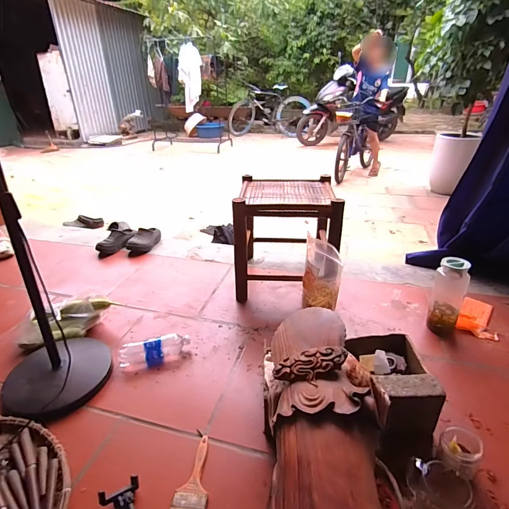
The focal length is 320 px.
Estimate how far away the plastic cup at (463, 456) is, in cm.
65.9
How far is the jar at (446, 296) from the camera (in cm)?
101.1
